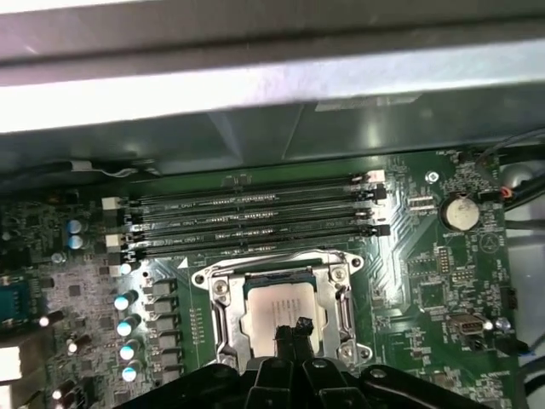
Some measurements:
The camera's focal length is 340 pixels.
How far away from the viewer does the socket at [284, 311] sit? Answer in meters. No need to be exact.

0.20

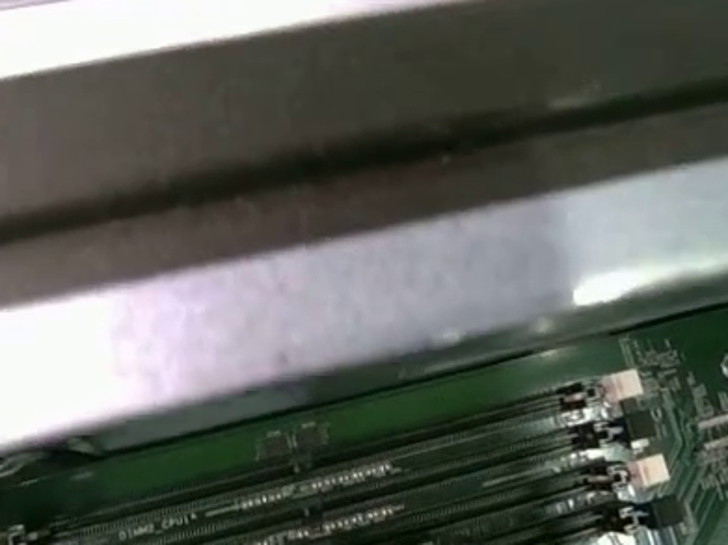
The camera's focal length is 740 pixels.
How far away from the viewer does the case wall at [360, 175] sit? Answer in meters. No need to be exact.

0.04

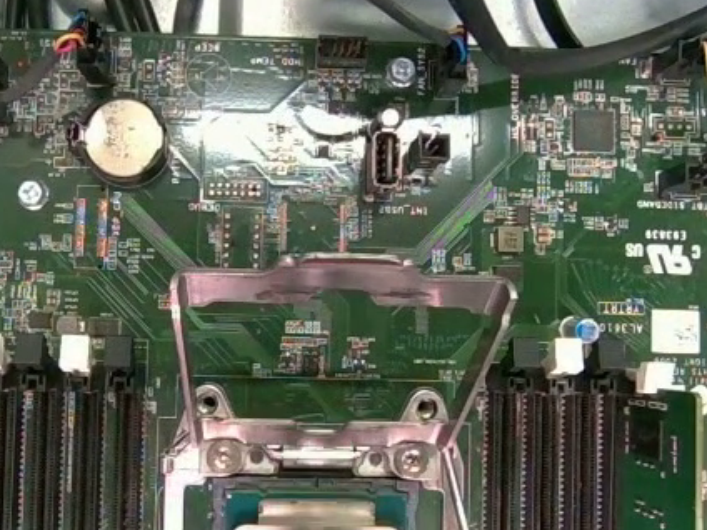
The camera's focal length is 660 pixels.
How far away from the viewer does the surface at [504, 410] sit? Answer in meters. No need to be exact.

0.17

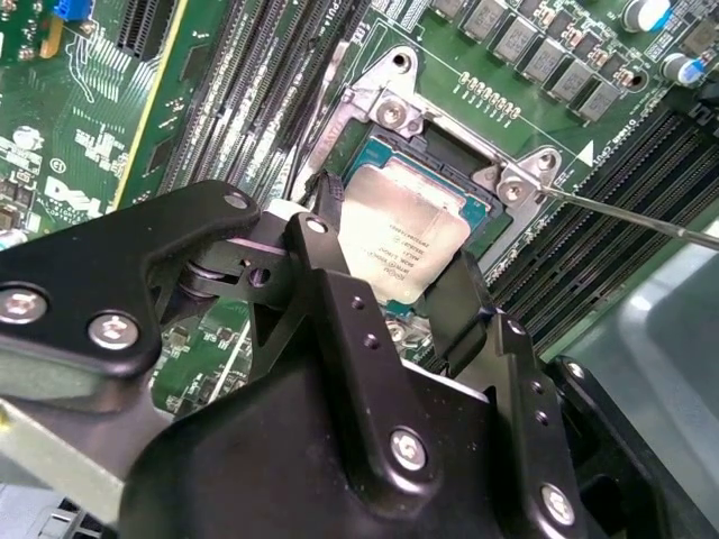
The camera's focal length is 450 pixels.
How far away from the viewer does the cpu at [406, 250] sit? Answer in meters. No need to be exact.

0.15

